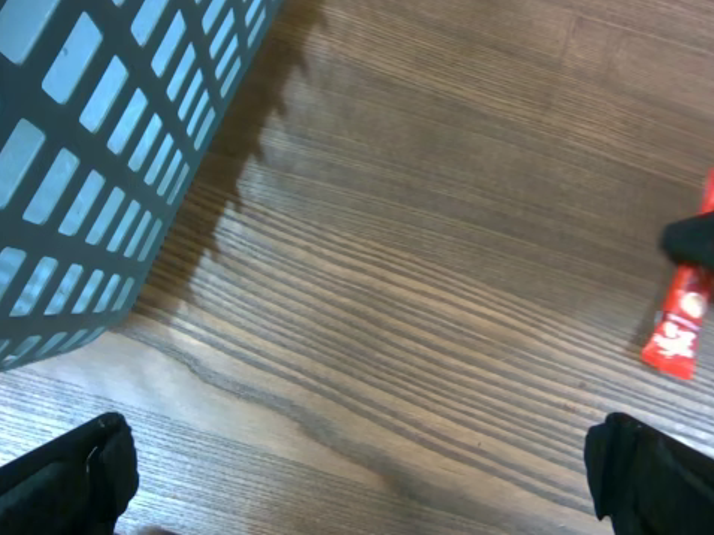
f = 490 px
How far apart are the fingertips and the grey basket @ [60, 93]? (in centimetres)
14.0 centimetres from the fingertips.

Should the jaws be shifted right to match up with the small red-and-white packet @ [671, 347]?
Yes.

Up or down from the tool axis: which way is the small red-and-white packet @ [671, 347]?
Move down.

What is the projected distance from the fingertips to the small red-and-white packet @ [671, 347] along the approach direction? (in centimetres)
About 19.6 centimetres.

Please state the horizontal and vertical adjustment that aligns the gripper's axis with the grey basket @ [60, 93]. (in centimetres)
It's 9.5 centimetres to the left and 5.5 centimetres up in the gripper's frame.

